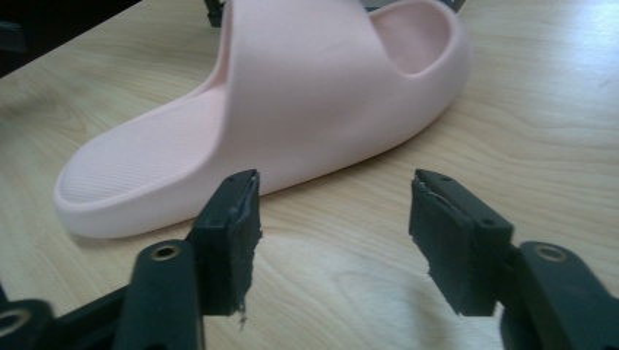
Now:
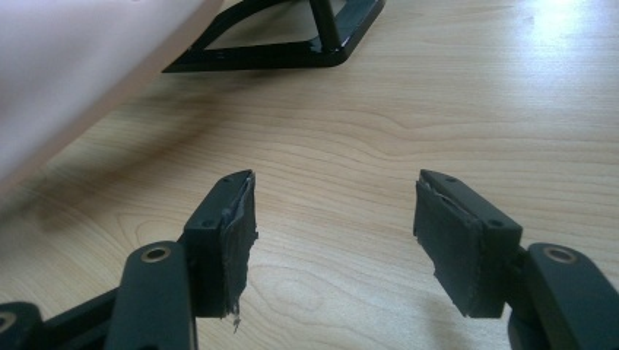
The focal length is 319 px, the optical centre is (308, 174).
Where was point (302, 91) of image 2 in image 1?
hidden
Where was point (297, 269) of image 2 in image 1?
[404, 284]
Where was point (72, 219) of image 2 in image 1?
hidden
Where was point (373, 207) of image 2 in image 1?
hidden
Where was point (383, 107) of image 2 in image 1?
[496, 96]
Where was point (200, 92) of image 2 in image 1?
hidden
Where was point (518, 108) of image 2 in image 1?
out of view
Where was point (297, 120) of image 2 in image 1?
hidden
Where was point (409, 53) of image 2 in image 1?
[523, 35]
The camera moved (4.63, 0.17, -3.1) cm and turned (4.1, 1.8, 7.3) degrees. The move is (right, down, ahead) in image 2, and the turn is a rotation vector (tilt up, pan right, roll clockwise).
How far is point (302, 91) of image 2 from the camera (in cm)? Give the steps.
In image 1: hidden, so can't triangulate
Estimated depth ≈ 27.0 cm
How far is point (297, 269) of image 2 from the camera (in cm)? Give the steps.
In image 1: (404, 284)
Lens distortion: small
Corrected for the turn = (404, 284) rotated by (-4.1, -1.8, -7.3) degrees = (410, 296)
Parallax in x = 410 − 297 = 113 px
Pixels from centre = 410 − 308 = 102 px
Depth = (focal length × move right − pixels from centre × move ahead) ÷ parallax = (319 × 4.63 − 102 × (-3.1)) ÷ 113 = (1476.97 − (-316.2)) ÷ 113 = 1793.17 ÷ 113 = 15.9 cm
